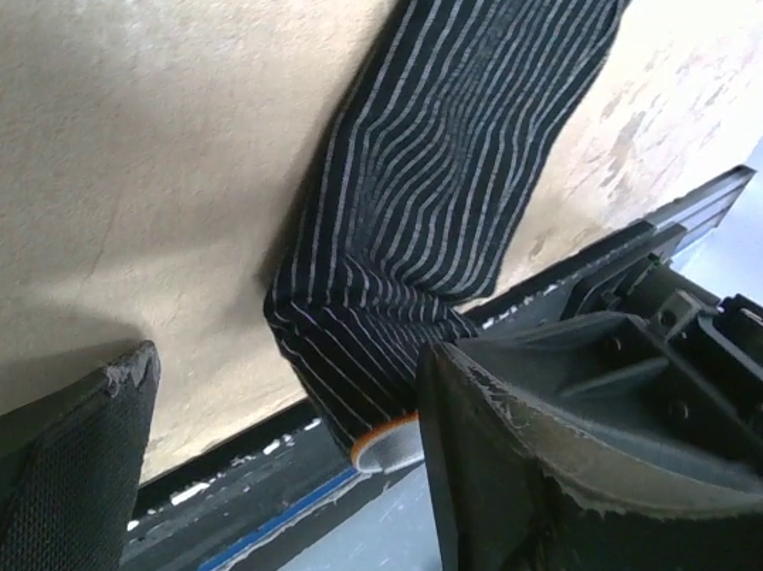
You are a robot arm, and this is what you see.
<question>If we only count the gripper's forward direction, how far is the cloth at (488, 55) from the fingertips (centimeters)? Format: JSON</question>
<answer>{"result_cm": 7.4}</answer>
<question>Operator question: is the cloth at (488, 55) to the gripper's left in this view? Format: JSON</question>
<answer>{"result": false}</answer>
